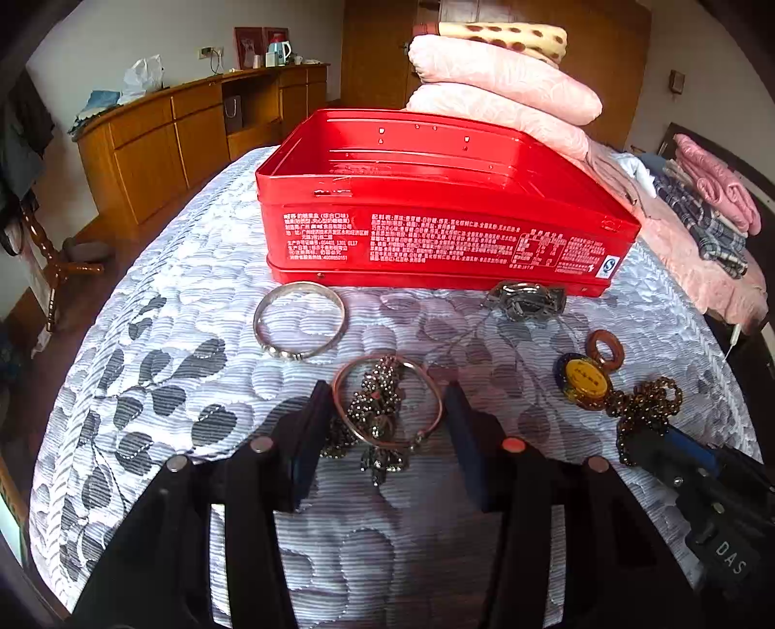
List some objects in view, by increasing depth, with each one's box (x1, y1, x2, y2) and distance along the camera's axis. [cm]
- red tin box: [256, 109, 640, 297]; 12.9 cm
- brown ring: [586, 329, 625, 373]; 15.3 cm
- silver bangle: [253, 281, 347, 361]; 16.3 cm
- pink folded quilt: [406, 83, 589, 160]; 74.6 cm
- wooden cabinet: [175, 104, 230, 188]; 118.7 cm

